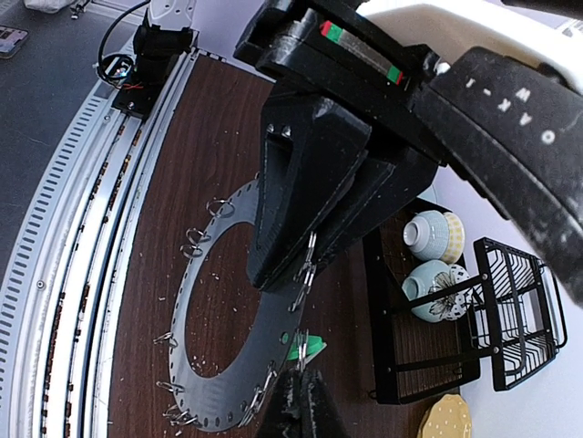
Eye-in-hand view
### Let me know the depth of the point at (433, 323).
599 mm

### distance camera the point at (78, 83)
407 mm

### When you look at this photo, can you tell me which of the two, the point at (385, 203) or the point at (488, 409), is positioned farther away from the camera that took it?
the point at (488, 409)

